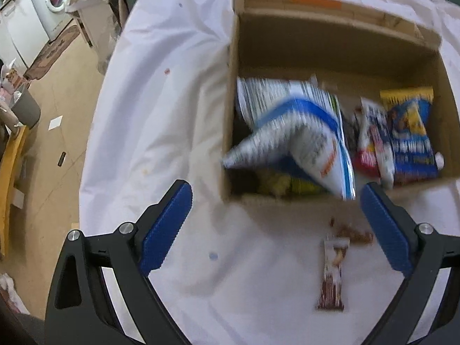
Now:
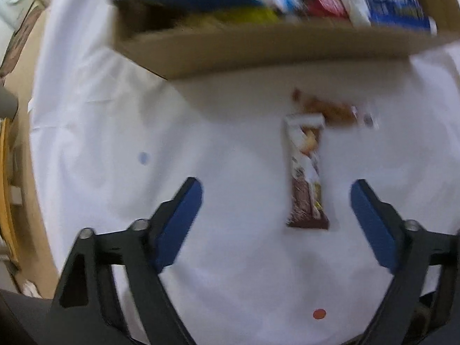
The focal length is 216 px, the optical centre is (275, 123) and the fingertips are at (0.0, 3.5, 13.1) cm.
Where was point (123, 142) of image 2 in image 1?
[193, 240]
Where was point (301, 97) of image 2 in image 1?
[335, 223]
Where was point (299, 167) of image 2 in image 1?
[329, 273]
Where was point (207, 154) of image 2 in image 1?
[264, 259]
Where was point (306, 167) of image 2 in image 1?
[334, 273]
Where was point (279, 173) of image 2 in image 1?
[313, 274]
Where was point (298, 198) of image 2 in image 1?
[326, 292]
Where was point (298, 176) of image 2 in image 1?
[327, 278]
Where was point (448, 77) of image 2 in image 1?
[449, 196]
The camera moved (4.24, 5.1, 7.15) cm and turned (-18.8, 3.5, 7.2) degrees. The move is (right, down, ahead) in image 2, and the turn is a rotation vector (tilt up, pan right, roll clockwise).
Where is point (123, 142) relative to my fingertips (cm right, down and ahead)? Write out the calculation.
Same point in image 1: (193, 240)
Lens distortion: too large to triangulate
Estimated depth ~ 15.1 cm
Right of the camera ~ -13.1 cm
Down from the camera ~ 1.6 cm
Offset = (right, down, depth) - fingertips = (-13.1, 1.6, 15.1) - (0.0, 3.5, 13.1) = (-13.1, -1.9, 2.0) cm
Between the fingers? no
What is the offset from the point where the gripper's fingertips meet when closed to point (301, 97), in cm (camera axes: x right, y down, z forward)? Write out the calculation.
Same point in image 1: (335, 223)
Lens distortion: too large to triangulate
Estimated depth ~ 17.8 cm
Right of the camera = (x - centre x) * depth / focal length = (301 - 275) * 17.8 / 216 = 2.1 cm
Down from the camera = (y - centre y) * depth / focal length = (97 - 123) * 17.8 / 216 = -2.1 cm
Offset = (right, down, depth) - fingertips = (2.1, -2.1, 17.8) - (0.0, 3.5, 13.1) = (2.1, -5.6, 4.7) cm
Between the fingers? no
